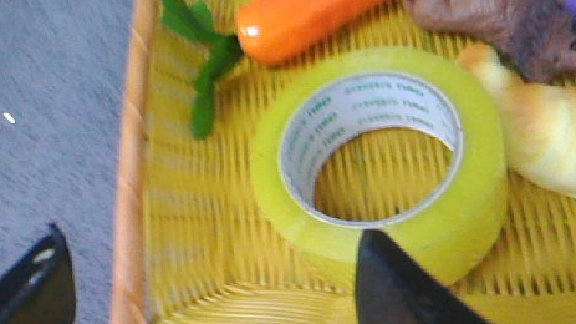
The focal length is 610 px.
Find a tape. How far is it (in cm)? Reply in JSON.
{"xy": [355, 94], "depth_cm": 30.6}
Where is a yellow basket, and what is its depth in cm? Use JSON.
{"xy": [210, 287], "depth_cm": 29.9}
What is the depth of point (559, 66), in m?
0.304
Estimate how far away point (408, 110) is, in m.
0.306
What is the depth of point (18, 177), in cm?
39.1
